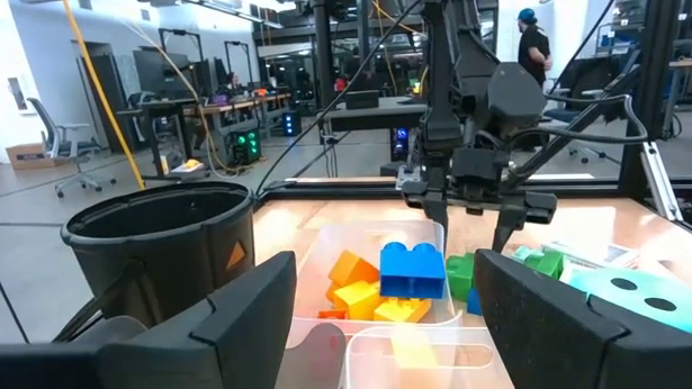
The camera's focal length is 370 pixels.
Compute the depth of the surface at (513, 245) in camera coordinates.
53.2cm
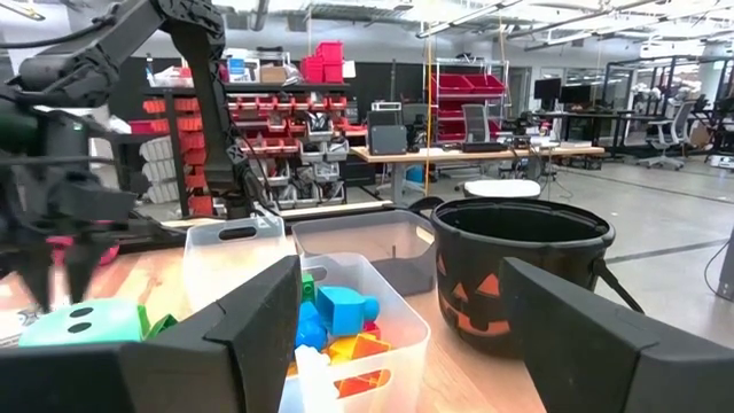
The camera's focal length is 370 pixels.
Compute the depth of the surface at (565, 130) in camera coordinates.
490.7cm
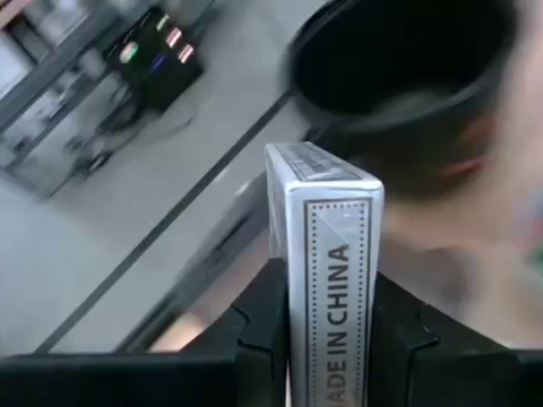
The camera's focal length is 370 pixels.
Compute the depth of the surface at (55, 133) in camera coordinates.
248.0cm
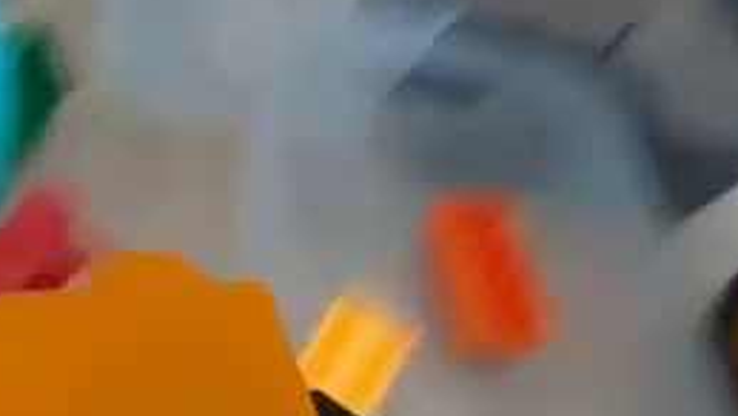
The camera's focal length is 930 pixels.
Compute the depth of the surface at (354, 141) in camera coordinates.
42.2cm
